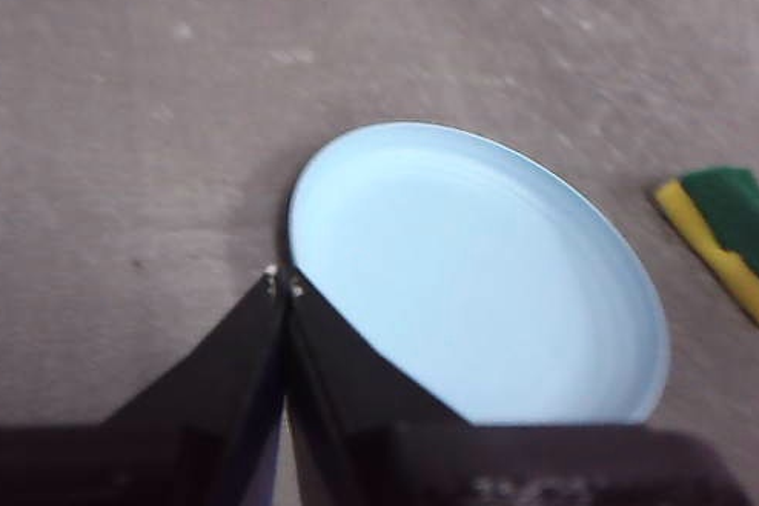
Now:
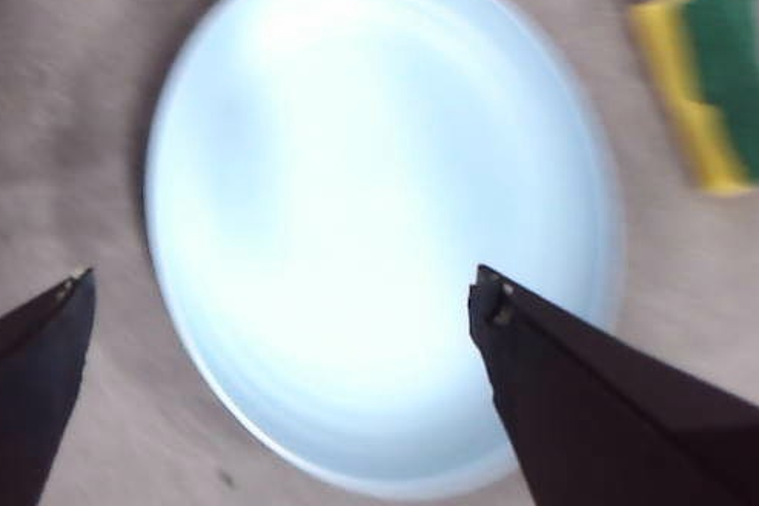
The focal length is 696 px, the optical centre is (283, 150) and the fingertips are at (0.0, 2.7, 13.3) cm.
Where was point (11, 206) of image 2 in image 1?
[201, 240]
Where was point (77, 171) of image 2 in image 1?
[241, 229]
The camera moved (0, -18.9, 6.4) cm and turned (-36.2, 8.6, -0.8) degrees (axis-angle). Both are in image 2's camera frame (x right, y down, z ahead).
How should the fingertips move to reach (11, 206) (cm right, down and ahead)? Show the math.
In image 1: (201, 240)
Lens distortion: small
Corrected for the turn = (201, 240) rotated by (36.2, -8.6, 0.8) degrees = (72, -241)
Parallax in y = -241 − 206 = -447 px
Pixels from centre = -241 − 150 = -391 px
Depth = (focal length × move down − pixels from centre × move ahead) / parallax = (696 × (-18.9) − (-391) × 6.4) / (-447) = (-13154.4 − (-2502.4)) / (-447) = -10652 / (-447) = 23.8 cm
Right of the camera = (x − centre x) × depth / focal length = (11 − 283) × 23.8 / 696 = -9.3 cm
Down from the camera = (y − centre y) × depth / focal length = (206 − 150) × 23.8 / 696 = 1.9 cm
Offset = (right, down, depth) − fingertips = (-9.3, 1.9, 23.8) − (0.0, 2.7, 13.3) = (-9.3, -0.8, 10.5) cm
Would the fingertips close on that exact spot? no
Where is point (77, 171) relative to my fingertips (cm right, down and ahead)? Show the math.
In image 1: (241, 229)
Lens distortion: small
Corrected for the turn = (241, 229) rotated by (36.2, -8.6, 0.8) degrees = (119, -254)
Parallax in y = -254 − 171 = -425 px
Pixels from centre = -254 − 150 = -404 px
Depth = (focal length × move down − pixels from centre × move ahead) / parallax = (696 × (-18.9) − (-404) × 6.4) / (-425) = (-13154.4 − (-2585.6)) / (-425) = -10568.8 / (-425) = 24.9 cm
Right of the camera = (x − centre x) × depth / focal length = (77 − 283) × 24.9 / 696 = -7.4 cm
Down from the camera = (y − centre y) × depth / focal length = (171 − 150) × 24.9 / 696 = 0.8 cm
Offset = (right, down, depth) − fingertips = (-7.4, 0.8, 24.9) − (0.0, 2.7, 13.3) = (-7.4, -1.9, 11.6) cm
Would the fingertips close on that exact spot? no
